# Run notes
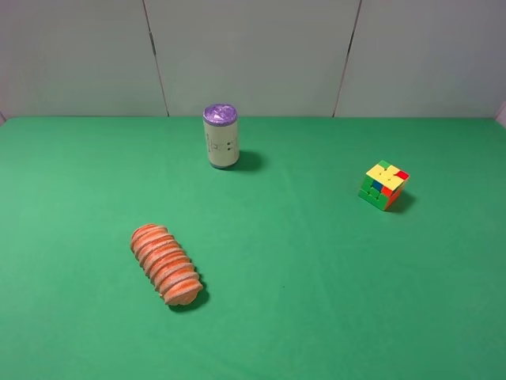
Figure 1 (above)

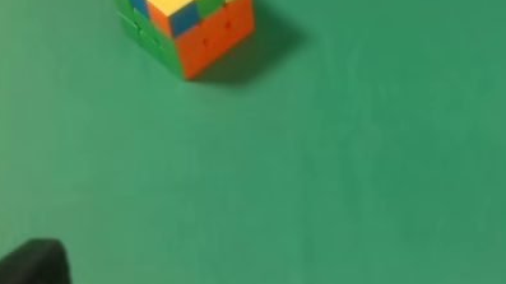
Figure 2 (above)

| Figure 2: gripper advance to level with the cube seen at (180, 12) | 0.29 meters |
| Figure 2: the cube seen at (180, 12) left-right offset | 0.08 meters to the left |
